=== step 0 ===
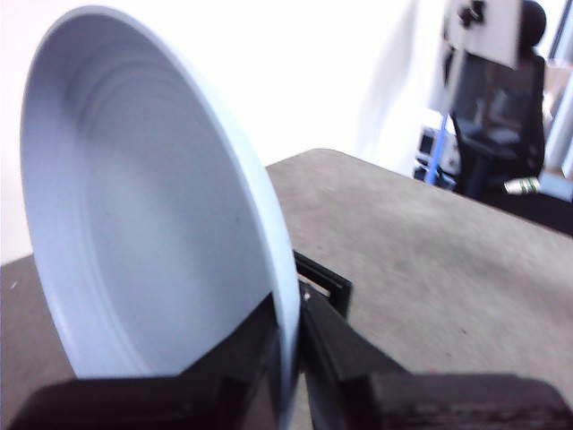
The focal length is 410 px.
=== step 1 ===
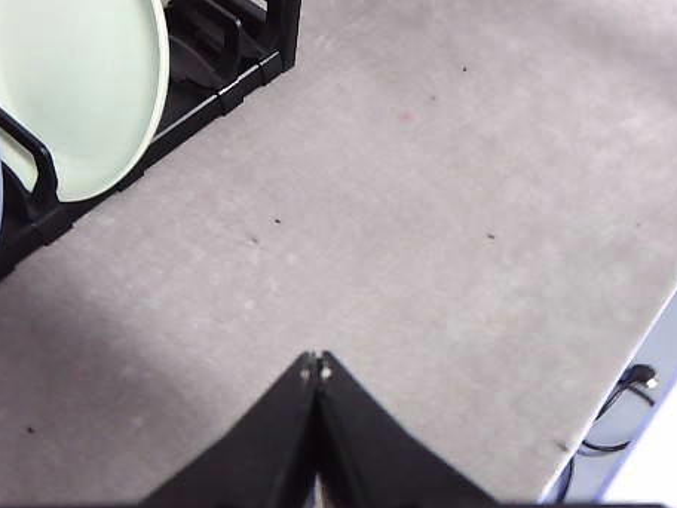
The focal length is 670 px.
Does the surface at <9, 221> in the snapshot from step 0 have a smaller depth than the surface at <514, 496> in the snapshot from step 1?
No
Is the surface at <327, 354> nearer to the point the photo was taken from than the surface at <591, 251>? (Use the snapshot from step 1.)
Yes
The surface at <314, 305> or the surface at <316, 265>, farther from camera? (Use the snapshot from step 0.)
The surface at <316, 265>
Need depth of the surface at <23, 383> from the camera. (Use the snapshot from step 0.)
43.3 centimeters
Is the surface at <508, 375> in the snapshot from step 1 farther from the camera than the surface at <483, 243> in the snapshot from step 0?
No
